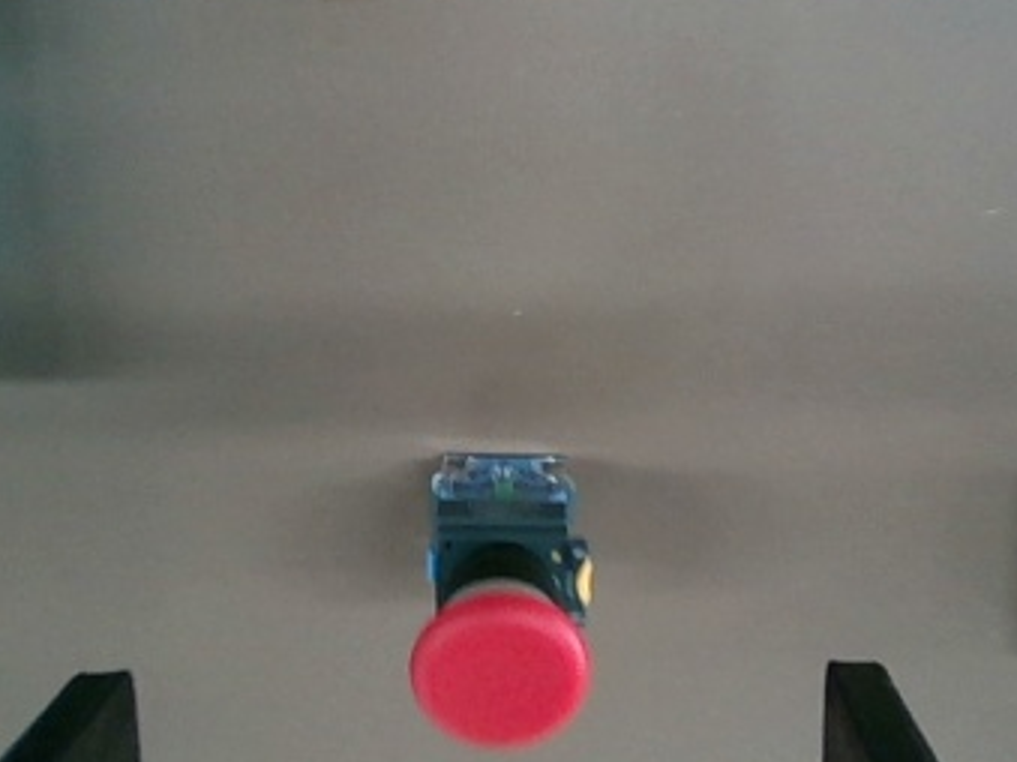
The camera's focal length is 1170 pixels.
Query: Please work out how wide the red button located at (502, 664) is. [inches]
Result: Around 1.5 in
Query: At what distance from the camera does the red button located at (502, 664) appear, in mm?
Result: Around 248 mm
